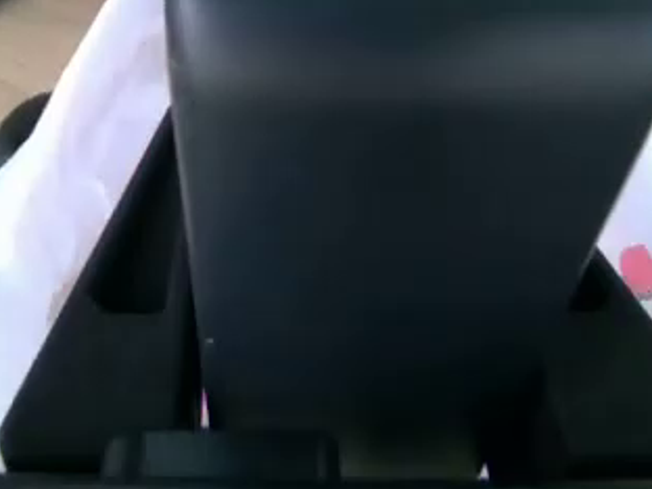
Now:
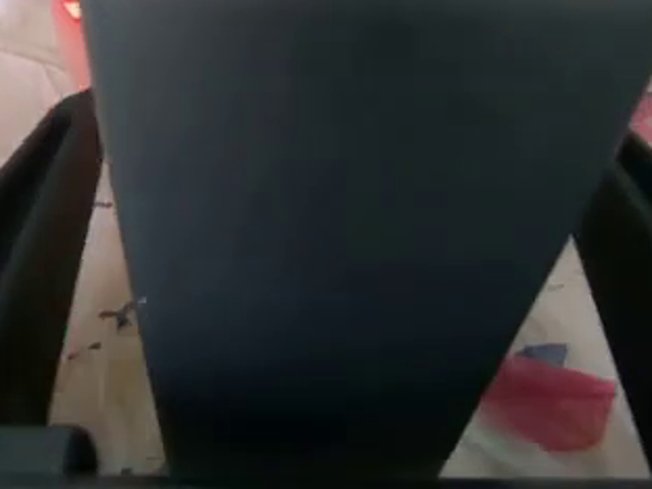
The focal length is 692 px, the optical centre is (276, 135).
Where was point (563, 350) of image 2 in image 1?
hidden
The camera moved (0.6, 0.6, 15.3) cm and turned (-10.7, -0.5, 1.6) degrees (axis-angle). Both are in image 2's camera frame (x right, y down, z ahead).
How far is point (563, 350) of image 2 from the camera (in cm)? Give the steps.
In image 1: hidden, so can't triangulate
Depth by eye ≈ 12.5 cm
